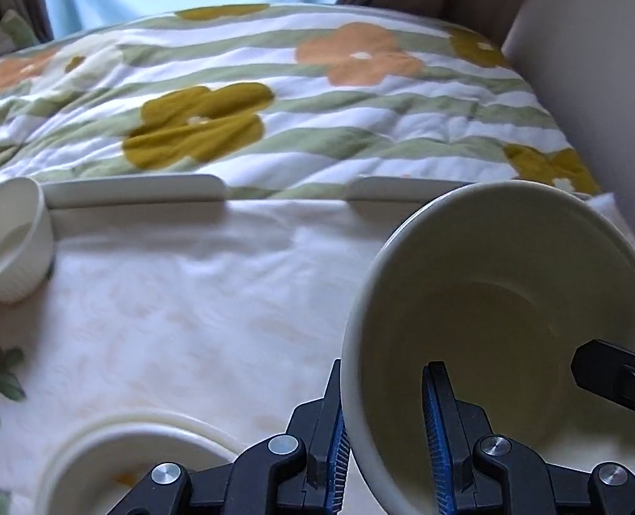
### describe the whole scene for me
A black gripper is at a large cream bowl or cup on the right, with one jaw inside it and one outside. Two other whitish containers sit on the left over a pale surface, one of them only partly in view. Behind them is a bed with a green and white striped cover with big orange and mustard flowers.

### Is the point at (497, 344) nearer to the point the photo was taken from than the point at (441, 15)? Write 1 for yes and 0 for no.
1

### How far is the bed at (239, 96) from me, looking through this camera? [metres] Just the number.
0.728

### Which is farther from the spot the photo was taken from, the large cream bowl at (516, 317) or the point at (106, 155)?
point at (106, 155)

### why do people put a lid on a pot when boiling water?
A lid traps heat and steam, so the water boils faster and uses less energy.

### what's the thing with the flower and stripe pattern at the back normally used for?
It looks like bedding, which is used to cover a bed and keep a person warm while they sleep.

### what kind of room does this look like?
It looks like a bedroom.

